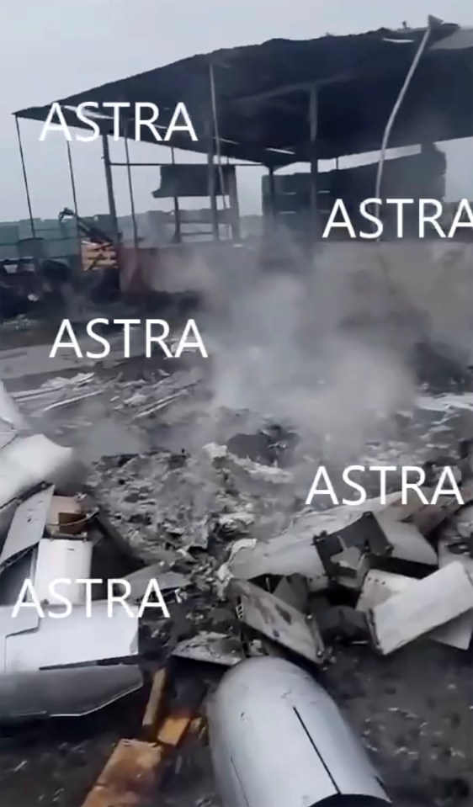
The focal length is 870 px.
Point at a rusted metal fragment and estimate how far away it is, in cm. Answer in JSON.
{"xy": [278, 620], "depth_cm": 408.5}
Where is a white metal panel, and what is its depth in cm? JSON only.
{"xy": [75, 638], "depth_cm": 383.2}
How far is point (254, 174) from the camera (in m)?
4.263
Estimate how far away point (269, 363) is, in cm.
466.1
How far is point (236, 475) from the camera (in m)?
4.927
